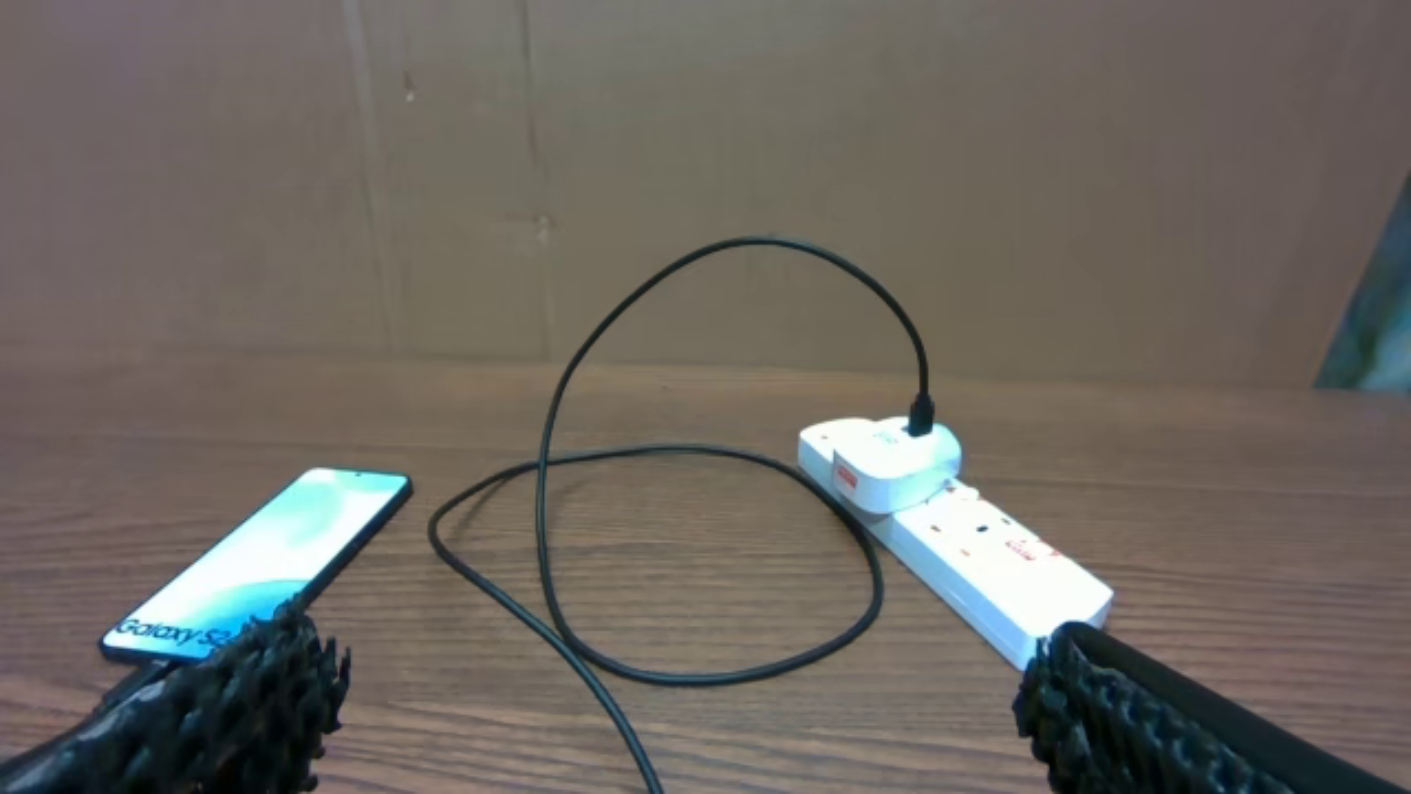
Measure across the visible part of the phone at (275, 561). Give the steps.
Actual span ≈ 15.5 cm
Endpoints: (156, 659), (385, 473)
Span in the image = √((385 − 156)² + (659 − 473)²) = 295 px
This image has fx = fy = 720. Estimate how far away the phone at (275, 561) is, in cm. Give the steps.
Depth = focal length × actual span ÷ span in the image = 720 × 15.5 ÷ 295 = 37.8 cm
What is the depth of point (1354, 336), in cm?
57.0
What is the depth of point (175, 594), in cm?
35.5
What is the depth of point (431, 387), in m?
0.590
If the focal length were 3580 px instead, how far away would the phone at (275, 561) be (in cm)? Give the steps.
Depth = focal length × actual span ÷ span in the image = 3580 × 15.5 ÷ 295 = 188.1 cm
